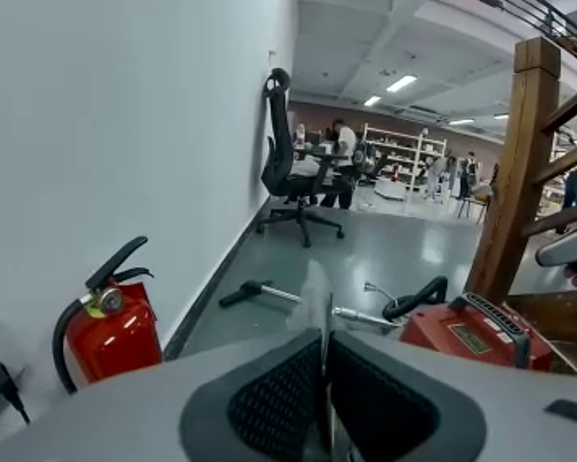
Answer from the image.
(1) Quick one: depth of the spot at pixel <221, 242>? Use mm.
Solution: Looks like 1143 millimetres.
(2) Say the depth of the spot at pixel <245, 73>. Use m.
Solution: 1.072 metres.
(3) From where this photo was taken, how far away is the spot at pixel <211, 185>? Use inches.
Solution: 36.5 inches.
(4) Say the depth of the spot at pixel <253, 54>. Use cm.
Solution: It's 112.3 centimetres away.
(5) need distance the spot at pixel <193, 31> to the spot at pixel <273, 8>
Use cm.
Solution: About 118.8 centimetres apart.
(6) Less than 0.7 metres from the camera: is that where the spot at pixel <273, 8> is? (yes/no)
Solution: No
